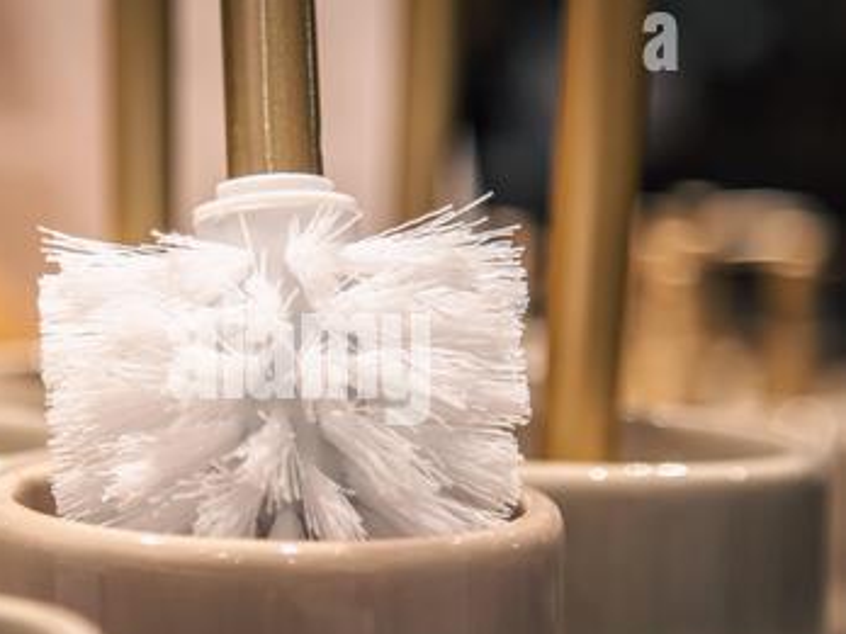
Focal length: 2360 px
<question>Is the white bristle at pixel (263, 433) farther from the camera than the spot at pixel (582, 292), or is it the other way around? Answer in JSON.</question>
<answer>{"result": "spot at pixel (582, 292)"}</answer>
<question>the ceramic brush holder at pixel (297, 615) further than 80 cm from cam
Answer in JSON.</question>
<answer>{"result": false}</answer>
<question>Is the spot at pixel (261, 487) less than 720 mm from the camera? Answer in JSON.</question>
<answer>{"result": true}</answer>
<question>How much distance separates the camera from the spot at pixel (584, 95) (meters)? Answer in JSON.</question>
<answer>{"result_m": 0.499}</answer>
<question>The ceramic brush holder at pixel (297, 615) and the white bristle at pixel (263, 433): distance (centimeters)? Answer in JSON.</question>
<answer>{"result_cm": 3.7}</answer>
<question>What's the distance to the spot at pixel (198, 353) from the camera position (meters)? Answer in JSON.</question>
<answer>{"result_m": 0.408}</answer>
